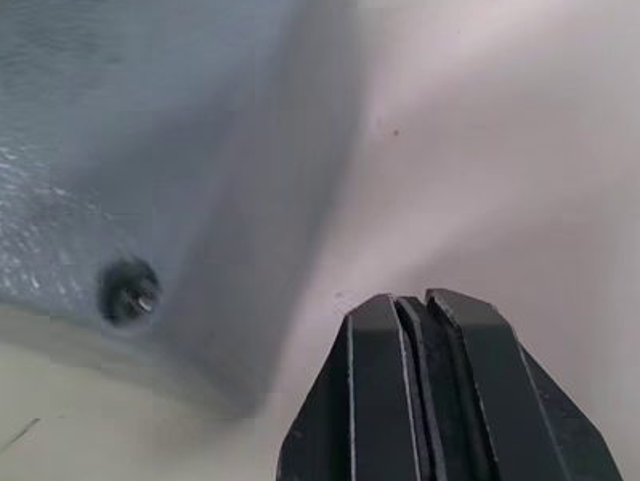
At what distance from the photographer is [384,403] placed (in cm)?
6.4

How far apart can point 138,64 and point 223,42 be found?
12 millimetres

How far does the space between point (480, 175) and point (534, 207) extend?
12 millimetres

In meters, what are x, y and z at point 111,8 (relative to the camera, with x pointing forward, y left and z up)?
(0.086, 0.027, 0.030)

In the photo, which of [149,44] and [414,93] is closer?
[149,44]

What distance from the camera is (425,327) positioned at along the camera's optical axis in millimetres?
75

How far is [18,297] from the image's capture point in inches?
2.91

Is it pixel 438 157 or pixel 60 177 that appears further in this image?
pixel 438 157

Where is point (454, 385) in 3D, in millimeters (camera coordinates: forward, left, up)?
(67, -15, -16)

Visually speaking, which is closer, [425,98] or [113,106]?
[113,106]

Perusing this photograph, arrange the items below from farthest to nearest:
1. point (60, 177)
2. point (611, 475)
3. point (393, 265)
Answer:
1. point (393, 265)
2. point (60, 177)
3. point (611, 475)

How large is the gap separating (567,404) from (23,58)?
3.11 inches

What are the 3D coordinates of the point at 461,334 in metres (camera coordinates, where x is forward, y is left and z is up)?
(0.071, -0.016, -0.011)

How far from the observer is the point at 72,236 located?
7.7cm

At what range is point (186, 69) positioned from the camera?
87 millimetres

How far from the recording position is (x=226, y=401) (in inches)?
3.82

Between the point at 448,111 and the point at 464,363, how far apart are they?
2.81 inches

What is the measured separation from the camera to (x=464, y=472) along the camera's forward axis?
58 millimetres

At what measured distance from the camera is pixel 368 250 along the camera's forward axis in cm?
11.5

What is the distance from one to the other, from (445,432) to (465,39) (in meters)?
0.096

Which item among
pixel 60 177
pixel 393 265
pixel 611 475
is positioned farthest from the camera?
pixel 393 265

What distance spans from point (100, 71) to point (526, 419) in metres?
0.068

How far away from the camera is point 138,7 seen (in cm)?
8.7
